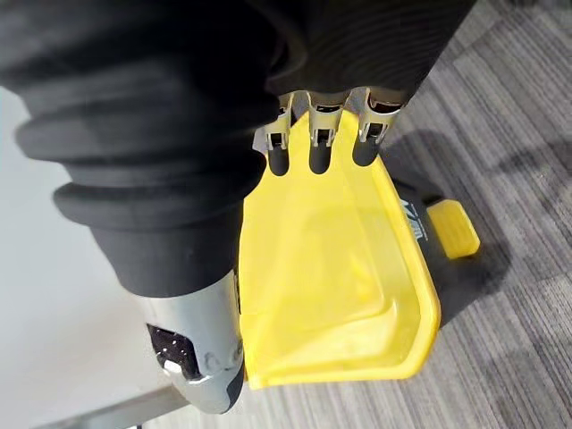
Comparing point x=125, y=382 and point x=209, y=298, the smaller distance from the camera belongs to point x=209, y=298.
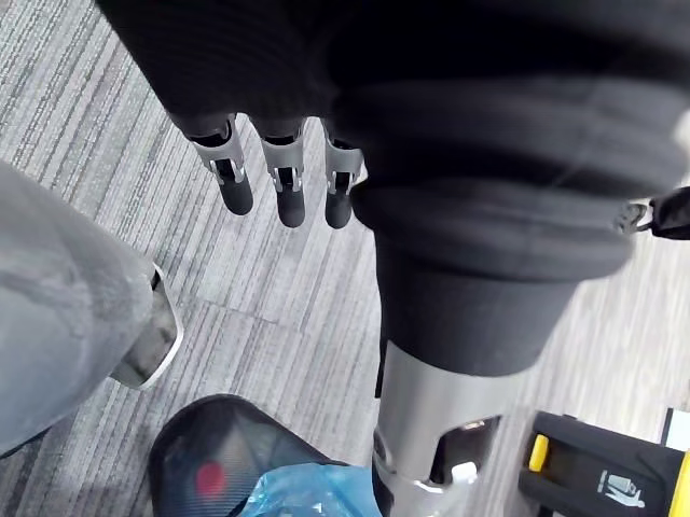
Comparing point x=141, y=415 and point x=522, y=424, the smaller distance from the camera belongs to point x=141, y=415.
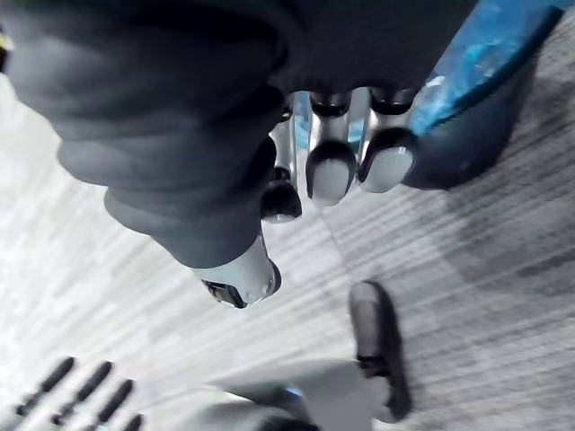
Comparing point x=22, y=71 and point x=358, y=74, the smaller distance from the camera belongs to point x=22, y=71.
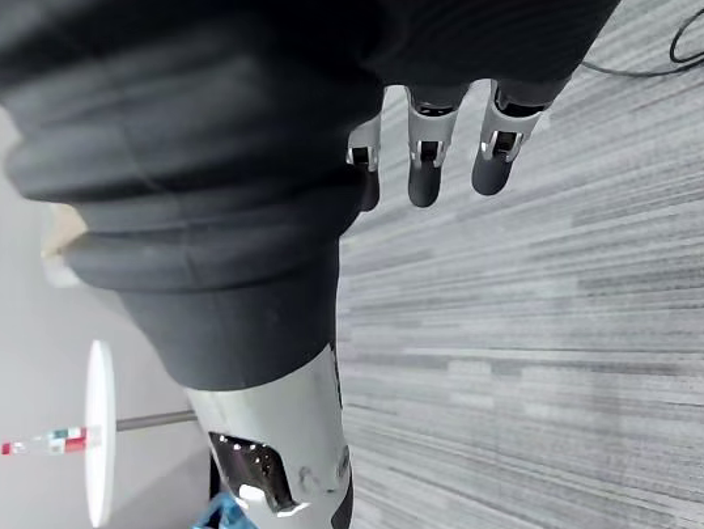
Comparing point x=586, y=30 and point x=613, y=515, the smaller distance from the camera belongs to point x=586, y=30.
